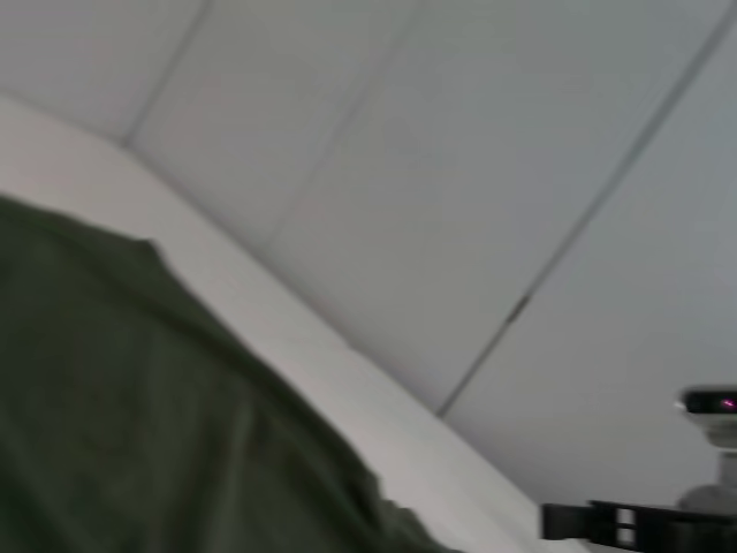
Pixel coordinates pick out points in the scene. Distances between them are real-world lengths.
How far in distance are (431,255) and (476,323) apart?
12.0 cm

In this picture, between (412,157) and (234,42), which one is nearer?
(412,157)

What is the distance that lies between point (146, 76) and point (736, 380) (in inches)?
39.69

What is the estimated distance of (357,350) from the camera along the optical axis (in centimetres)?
103.9

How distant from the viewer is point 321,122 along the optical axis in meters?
1.120

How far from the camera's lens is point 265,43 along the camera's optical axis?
117.1 cm

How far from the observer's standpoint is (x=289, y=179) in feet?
3.713

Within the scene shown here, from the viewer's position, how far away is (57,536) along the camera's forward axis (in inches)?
11.95

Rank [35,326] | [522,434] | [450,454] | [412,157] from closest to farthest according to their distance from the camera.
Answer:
[35,326] < [450,454] < [522,434] < [412,157]

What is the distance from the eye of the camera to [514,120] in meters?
0.992

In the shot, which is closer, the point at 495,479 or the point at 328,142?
the point at 495,479

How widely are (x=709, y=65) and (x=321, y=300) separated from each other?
613 millimetres

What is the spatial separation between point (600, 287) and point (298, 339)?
0.395 meters

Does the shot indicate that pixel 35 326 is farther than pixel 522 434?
No

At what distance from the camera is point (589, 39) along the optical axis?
0.961 meters

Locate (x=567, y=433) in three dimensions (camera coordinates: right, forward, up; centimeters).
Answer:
(26.4, 90.4, -19.5)

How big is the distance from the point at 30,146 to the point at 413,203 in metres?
0.516

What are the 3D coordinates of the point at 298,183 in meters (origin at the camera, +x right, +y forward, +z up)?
(-0.100, 1.125, 0.157)

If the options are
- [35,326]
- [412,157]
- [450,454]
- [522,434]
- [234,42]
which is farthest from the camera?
[234,42]

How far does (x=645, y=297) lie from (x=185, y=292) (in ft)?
1.845

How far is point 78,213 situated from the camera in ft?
2.476

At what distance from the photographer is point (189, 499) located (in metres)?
0.390

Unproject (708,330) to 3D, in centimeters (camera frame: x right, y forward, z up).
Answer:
(41.9, 85.5, -5.9)
